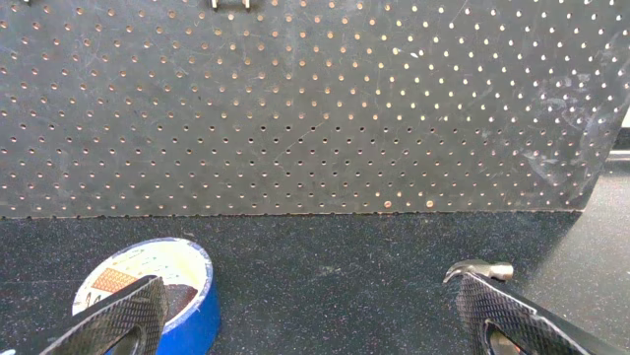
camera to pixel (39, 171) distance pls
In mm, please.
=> About 333 mm.
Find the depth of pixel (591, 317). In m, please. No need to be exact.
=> About 0.27 m.
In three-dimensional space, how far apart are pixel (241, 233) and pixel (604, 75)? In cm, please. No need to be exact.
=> About 41 cm.
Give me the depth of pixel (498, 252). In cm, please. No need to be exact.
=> About 33 cm.
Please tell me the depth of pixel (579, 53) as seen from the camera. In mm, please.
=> About 314 mm.
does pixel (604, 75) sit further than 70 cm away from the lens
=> No.
